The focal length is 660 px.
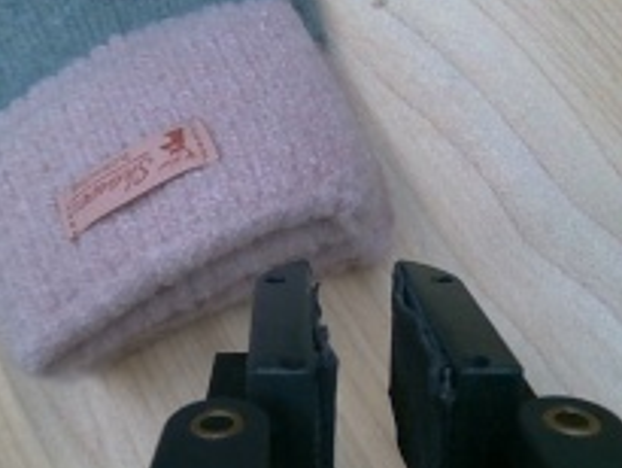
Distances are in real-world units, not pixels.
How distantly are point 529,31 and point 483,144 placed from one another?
0.107ft

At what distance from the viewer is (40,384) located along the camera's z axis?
146 millimetres

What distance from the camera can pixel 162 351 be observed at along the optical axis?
147 mm

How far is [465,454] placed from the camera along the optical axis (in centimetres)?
7.3

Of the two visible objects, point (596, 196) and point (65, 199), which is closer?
point (65, 199)

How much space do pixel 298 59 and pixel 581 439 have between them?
0.343ft

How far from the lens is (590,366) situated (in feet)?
0.463

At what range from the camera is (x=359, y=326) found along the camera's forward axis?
146mm

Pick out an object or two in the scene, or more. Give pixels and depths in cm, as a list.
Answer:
- small orange label (138,177): 12.3 cm

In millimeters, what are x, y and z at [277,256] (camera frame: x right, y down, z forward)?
(-7, 5, 132)

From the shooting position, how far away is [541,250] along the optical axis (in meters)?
0.149

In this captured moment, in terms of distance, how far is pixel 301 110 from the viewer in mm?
138

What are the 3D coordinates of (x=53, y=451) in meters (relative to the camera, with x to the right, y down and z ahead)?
(-0.057, 0.048, 0.142)

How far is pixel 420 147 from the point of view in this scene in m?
0.158

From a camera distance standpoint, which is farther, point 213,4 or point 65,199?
point 213,4

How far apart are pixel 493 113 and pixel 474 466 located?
10.6 cm

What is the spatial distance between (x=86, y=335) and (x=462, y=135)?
0.316 feet

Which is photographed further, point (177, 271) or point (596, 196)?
point (596, 196)
